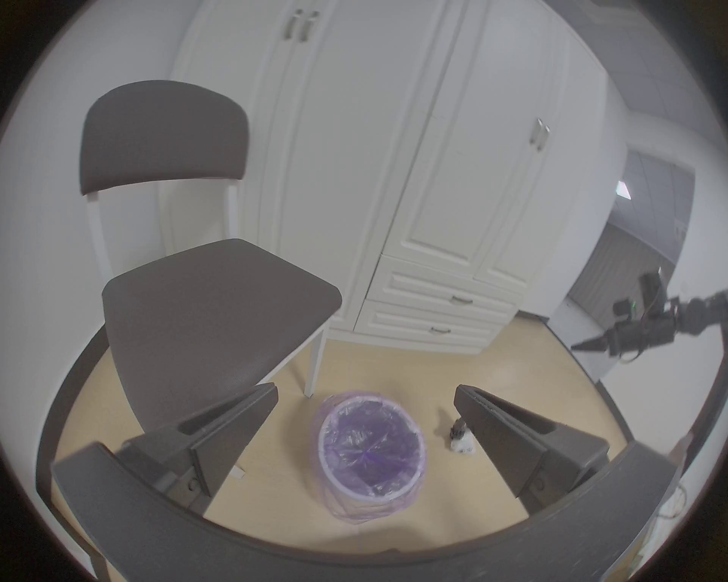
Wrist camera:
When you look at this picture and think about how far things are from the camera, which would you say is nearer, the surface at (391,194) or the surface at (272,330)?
surface at (272,330)
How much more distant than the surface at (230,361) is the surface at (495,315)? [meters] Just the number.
0.648
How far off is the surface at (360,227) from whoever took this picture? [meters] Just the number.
0.581
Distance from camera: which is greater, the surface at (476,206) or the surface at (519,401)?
surface at (519,401)
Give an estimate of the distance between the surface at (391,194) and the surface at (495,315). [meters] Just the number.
0.766
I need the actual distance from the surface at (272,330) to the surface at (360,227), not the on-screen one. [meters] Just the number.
0.421
